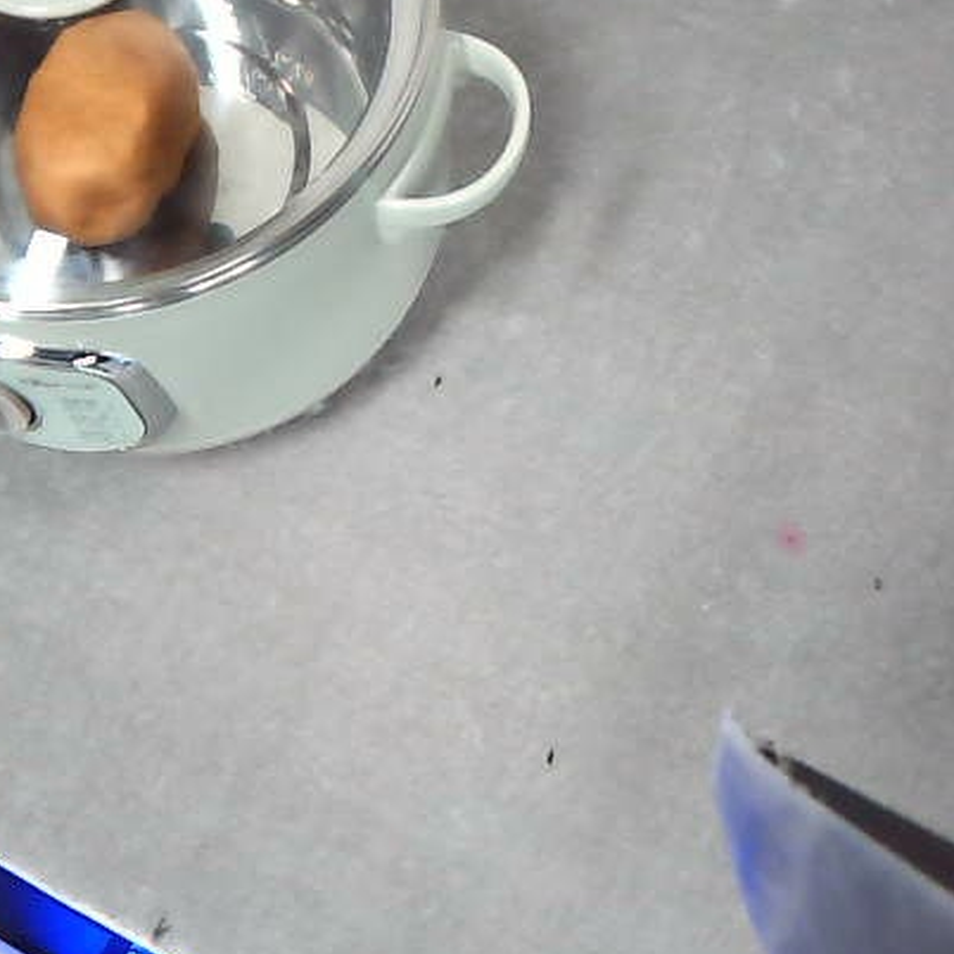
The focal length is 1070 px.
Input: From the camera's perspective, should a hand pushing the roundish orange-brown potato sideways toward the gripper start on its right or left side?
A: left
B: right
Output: A
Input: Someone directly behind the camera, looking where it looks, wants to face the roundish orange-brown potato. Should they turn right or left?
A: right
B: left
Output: B
